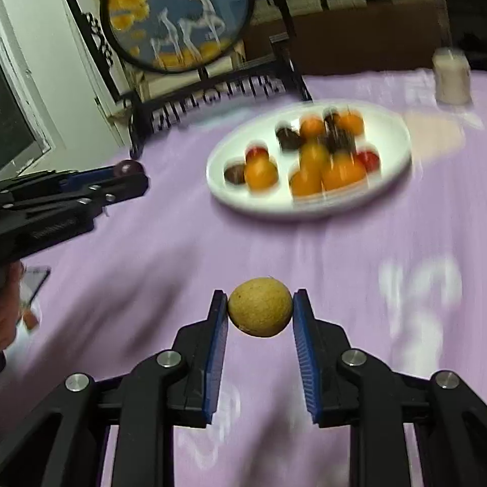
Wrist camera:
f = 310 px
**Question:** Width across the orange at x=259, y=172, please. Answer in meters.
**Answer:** about 0.039m

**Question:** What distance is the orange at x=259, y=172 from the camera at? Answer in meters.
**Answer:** about 0.347m

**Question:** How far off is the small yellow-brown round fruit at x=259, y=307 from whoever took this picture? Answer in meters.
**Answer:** about 0.114m

